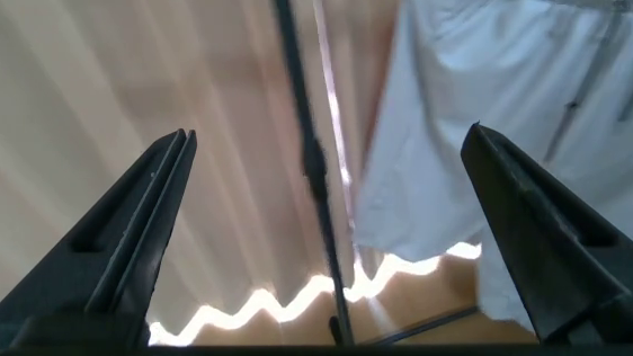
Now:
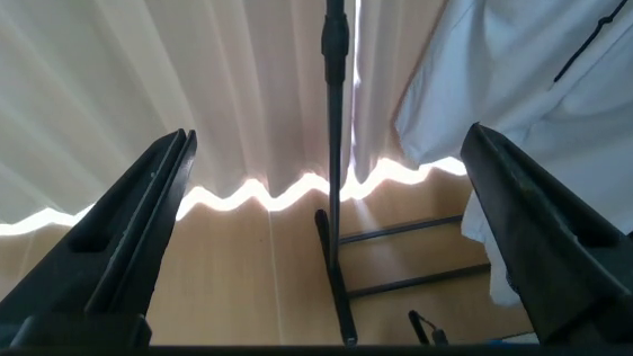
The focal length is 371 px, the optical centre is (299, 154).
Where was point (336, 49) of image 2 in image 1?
[316, 171]
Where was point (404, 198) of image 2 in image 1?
[420, 291]
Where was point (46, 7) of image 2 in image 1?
[51, 155]
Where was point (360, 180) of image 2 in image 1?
[370, 276]
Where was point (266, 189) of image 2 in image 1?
[275, 298]
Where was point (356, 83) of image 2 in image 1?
[346, 183]
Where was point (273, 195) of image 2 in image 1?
[282, 304]
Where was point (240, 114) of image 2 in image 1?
[240, 227]
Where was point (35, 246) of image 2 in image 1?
out of view
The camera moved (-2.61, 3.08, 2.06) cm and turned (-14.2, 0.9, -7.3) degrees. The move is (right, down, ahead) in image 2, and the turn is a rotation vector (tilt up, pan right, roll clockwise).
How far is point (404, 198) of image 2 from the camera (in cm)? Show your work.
Same point in image 1: (420, 291)
Lens distortion: small
Without the rotation = (420, 291) rotated by (14.2, -0.9, 7.3) degrees = (395, 206)
Parallax in x = 395 - 404 = -9 px, too small to triangulate
Depth by eye ≈ 116.4 cm
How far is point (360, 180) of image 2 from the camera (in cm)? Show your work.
Same point in image 1: (370, 276)
Lens distortion: small
Without the rotation = (370, 276) rotated by (14.2, -0.9, 7.3) degrees = (351, 187)
Parallax in x = 351 - 360 = -9 px, too small to triangulate
Depth by eye ≈ 119.0 cm
